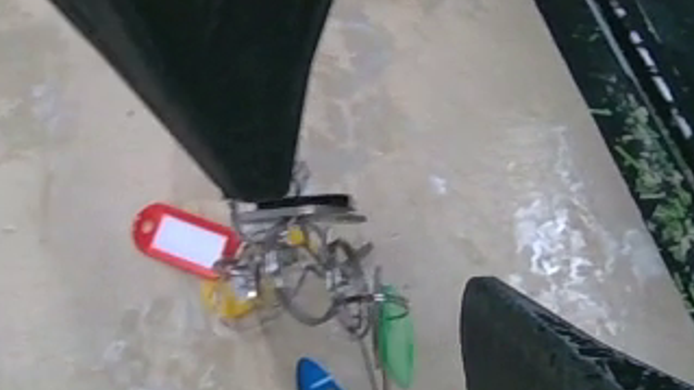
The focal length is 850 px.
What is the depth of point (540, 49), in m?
0.37
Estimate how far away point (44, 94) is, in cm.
38.9
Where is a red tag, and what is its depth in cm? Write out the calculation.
Location: (188, 240)
Endpoints: (174, 267), (193, 216)
Span in the image = sqrt((193 - 174)^2 + (267 - 216)^2) = 54 px
Real span ≈ 2.2 cm
Distance = focal length * real span / span in the image = 850 * 2.2 / 54 = 34.6 cm
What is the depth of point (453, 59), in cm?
37.4
